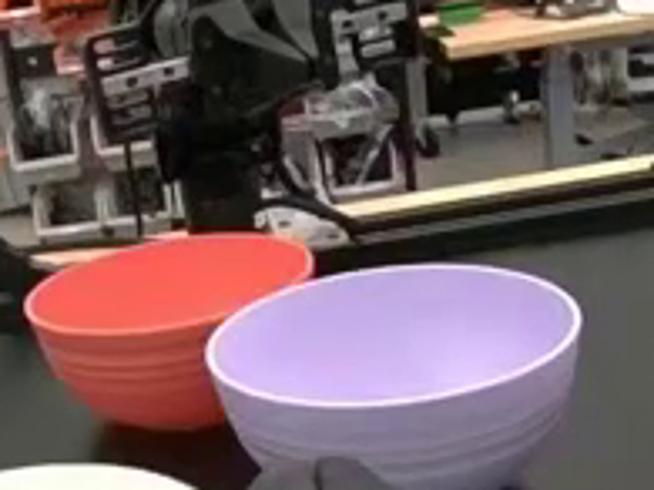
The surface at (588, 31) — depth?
I'd estimate 2246 millimetres.

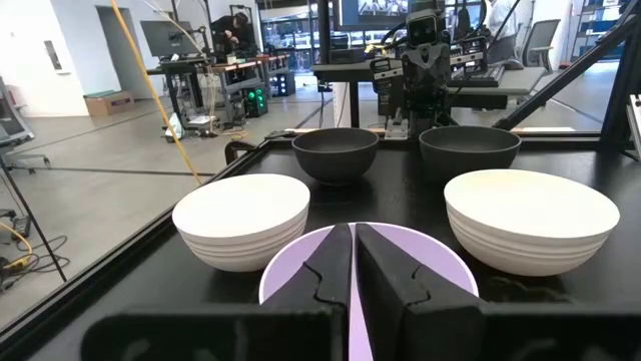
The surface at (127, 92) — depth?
I'd estimate 5870 millimetres.

